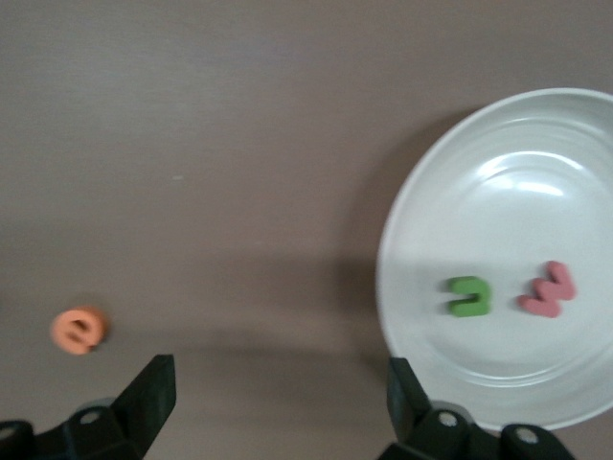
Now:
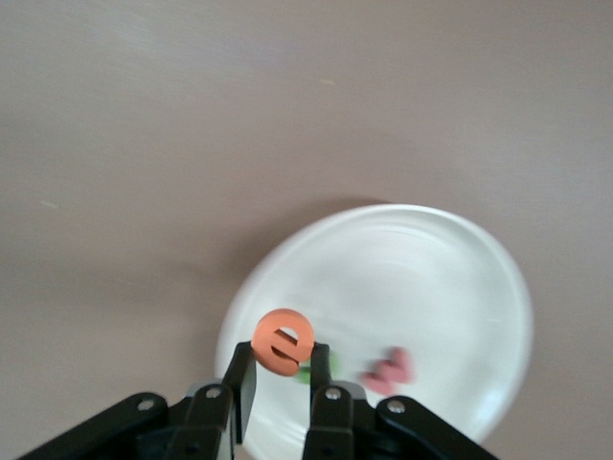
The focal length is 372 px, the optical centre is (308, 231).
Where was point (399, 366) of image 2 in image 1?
[559, 282]
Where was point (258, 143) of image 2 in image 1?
[359, 77]
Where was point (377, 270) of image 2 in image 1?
[511, 180]
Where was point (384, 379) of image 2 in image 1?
[545, 299]
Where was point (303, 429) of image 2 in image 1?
[468, 374]
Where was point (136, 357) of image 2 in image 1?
[283, 326]
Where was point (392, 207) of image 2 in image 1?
[518, 100]
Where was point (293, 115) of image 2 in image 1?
[388, 41]
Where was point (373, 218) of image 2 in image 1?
[498, 119]
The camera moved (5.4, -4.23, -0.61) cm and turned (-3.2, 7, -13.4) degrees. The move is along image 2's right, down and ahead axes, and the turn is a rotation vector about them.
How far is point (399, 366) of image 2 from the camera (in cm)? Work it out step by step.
Match in image 1: (559, 282)
Lens distortion: small
Without the rotation = (559, 282) rotated by (3.2, -7, 13.4) degrees = (482, 306)
Disparity in x = 482 - 399 = 83 px
Pixels from centre = 482 - 308 = 174 px
Depth = (focal length · move right - pixels from centre · move ahead) / disparity = (372 · 5.4 - 174 · (-0.61)) / 83 = (2008.8 - (-106.14)) / 83 = 2114.94 / 83 = 25.5 cm
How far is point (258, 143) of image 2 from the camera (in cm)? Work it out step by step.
Match in image 1: (359, 77)
Lens distortion: small
Without the rotation = (359, 77) rotated by (3.2, -7, 13.4) degrees = (351, 66)
Disparity in x = 351 - 258 = 93 px
Pixels from centre = 351 - 308 = 43 px
Depth = (focal length · move right - pixels from centre · move ahead) / disparity = (372 · 5.4 - 43 · (-0.61)) / 93 = (2008.8 - (-26.23)) / 93 = 2035.03 / 93 = 21.9 cm
